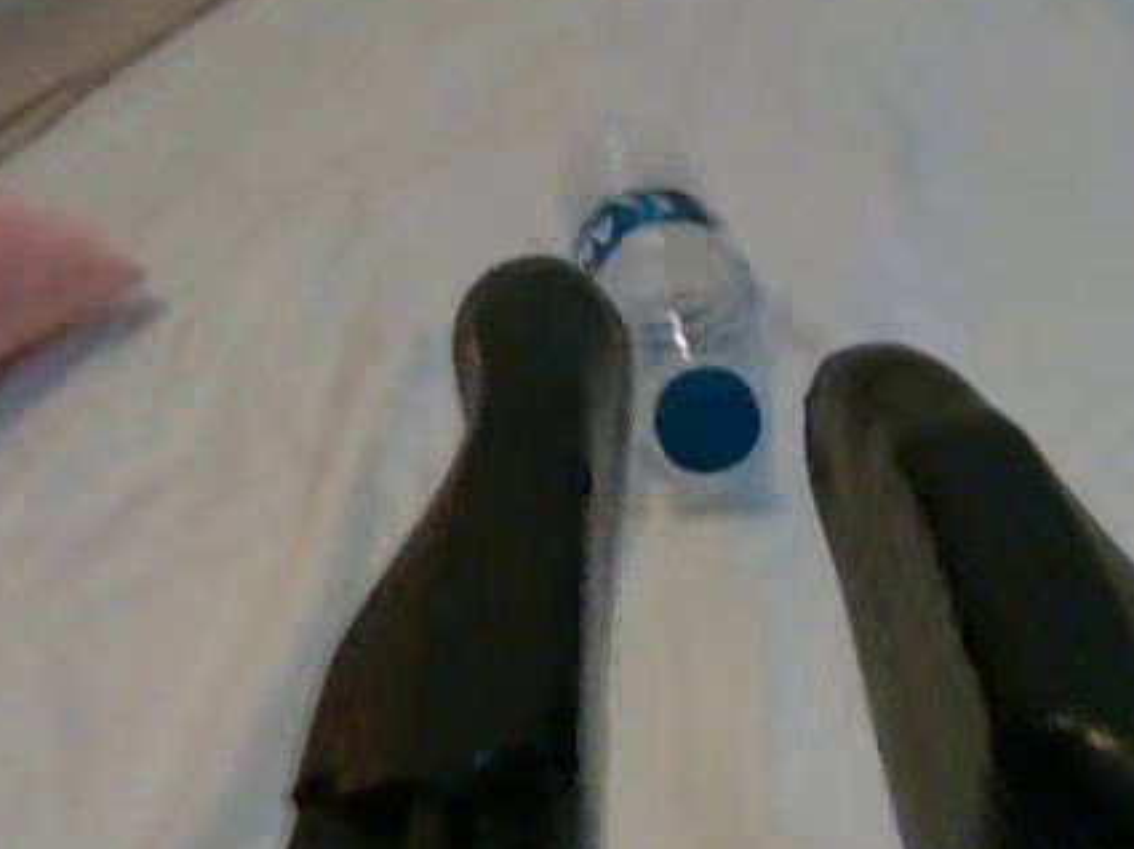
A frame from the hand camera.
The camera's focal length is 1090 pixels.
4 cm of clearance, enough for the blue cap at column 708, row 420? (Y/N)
Y.

